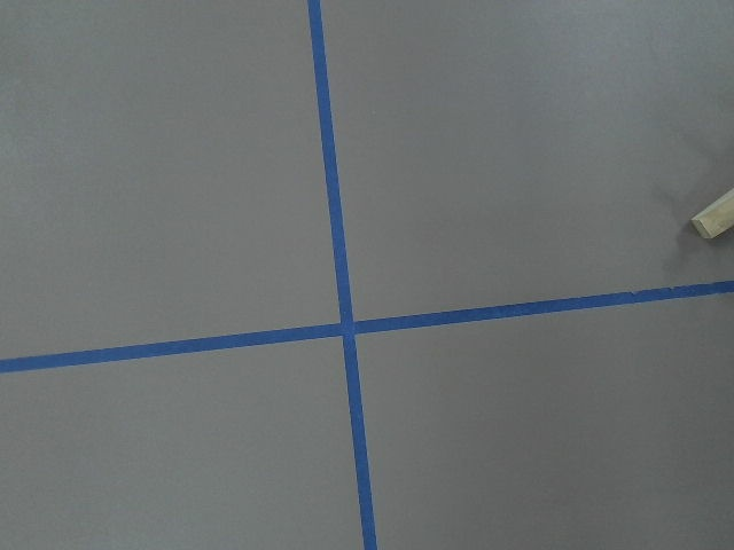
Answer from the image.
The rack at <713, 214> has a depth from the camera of 42.3 cm.
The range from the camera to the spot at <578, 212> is 43.9 cm.
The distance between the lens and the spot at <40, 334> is 41.3 cm.
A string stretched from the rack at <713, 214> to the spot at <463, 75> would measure 23.0 cm.
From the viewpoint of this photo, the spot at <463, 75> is 44.1 cm away.
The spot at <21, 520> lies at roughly 40.4 cm from the camera.
